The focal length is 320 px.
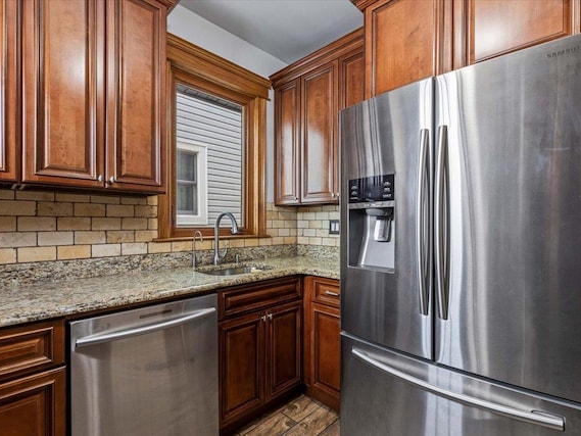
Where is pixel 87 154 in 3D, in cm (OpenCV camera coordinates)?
(-97, -30, 154)

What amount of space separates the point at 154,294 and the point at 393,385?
3.73ft

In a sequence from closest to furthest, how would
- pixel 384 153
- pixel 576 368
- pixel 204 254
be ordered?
pixel 576 368
pixel 384 153
pixel 204 254

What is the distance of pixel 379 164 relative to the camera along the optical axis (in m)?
1.48

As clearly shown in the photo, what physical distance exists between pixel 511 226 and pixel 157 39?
1.92 metres

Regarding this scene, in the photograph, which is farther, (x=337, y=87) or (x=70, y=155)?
(x=337, y=87)

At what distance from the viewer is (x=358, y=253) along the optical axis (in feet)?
5.42

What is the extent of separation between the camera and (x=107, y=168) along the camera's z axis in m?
1.60

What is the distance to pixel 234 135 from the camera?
2.74 metres

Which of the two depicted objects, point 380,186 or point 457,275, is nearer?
point 457,275

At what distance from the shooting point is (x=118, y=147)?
5.35ft

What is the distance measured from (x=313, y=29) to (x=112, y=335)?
8.08 ft

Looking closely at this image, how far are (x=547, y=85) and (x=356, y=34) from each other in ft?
4.89

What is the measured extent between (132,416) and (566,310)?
5.56ft

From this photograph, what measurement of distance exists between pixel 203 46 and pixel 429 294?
2.28 m

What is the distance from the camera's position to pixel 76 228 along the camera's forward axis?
178cm

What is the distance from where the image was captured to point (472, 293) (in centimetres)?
119

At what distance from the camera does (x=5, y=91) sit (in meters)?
1.31

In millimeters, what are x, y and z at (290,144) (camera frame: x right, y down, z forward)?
(-1, -621, 2731)

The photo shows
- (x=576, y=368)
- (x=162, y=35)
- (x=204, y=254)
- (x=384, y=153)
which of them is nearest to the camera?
(x=576, y=368)

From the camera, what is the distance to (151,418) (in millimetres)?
1444

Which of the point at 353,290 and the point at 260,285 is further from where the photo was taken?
the point at 260,285

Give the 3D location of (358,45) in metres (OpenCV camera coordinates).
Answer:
(0.48, -1.20, 2.25)
